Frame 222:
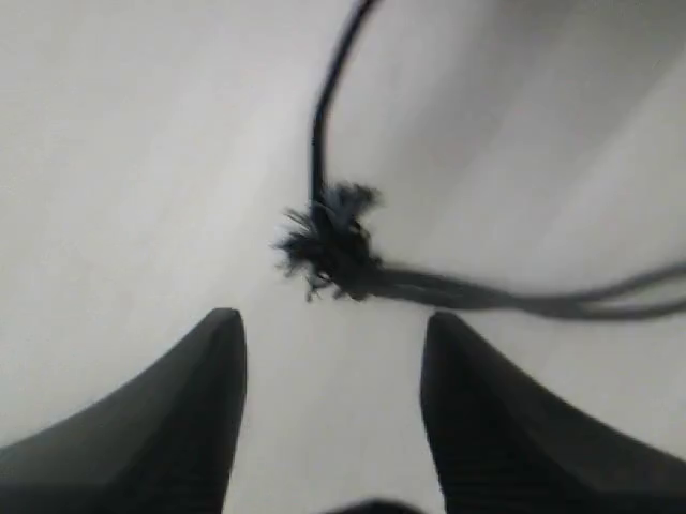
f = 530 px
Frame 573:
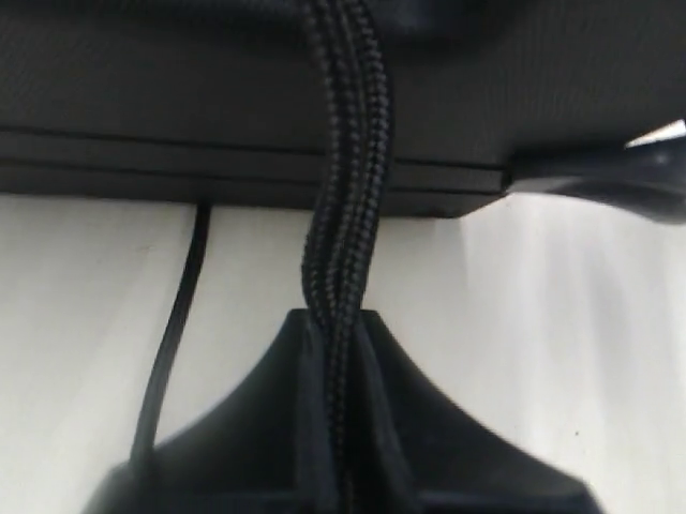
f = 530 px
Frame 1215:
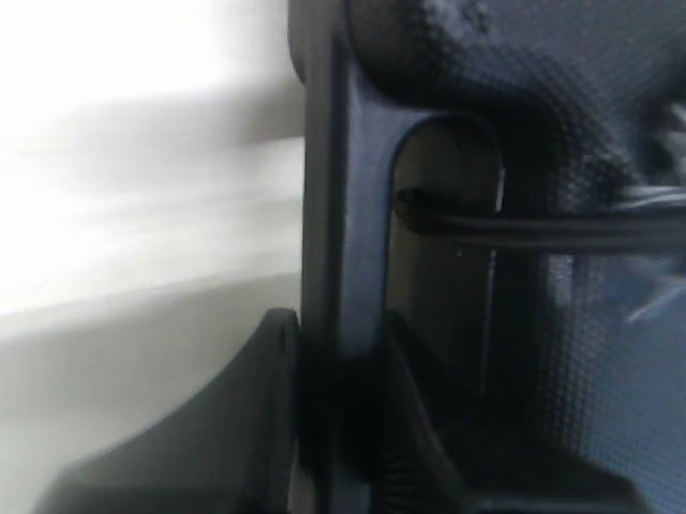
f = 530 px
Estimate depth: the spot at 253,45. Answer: Roughly 15.5 centimetres from the viewpoint.
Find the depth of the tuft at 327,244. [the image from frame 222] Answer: 26.9 centimetres or so.
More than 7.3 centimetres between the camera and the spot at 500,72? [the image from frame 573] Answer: Yep
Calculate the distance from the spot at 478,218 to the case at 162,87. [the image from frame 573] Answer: Roughly 20.8 centimetres in a straight line.
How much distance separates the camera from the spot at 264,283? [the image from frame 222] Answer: It's 27.6 centimetres away.
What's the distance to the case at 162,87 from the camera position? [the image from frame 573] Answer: Roughly 13.3 centimetres.
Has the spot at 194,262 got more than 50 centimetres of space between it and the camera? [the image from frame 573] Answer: Nope
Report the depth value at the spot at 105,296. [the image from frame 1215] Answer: 15.3 centimetres or so.
